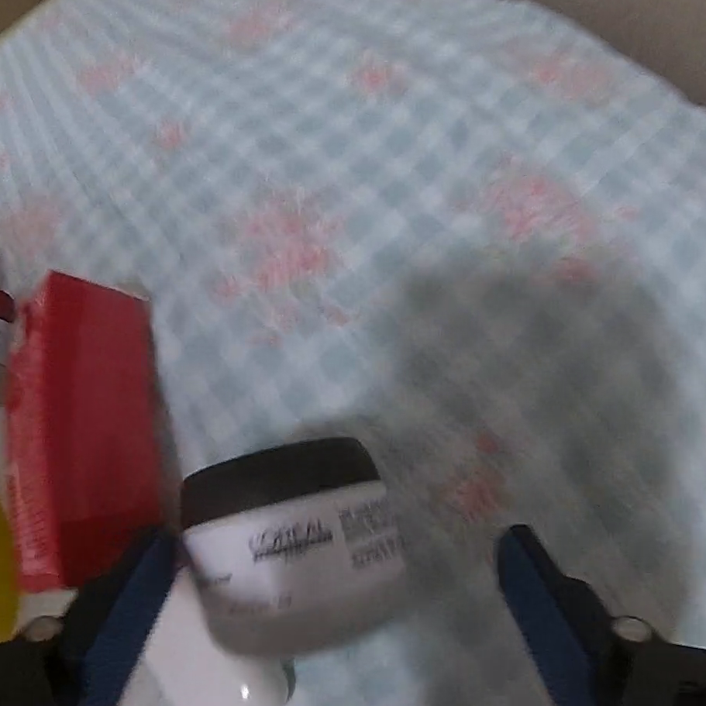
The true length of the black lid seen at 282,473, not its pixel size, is 50 millimeters.
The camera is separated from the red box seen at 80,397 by 136 millimeters.
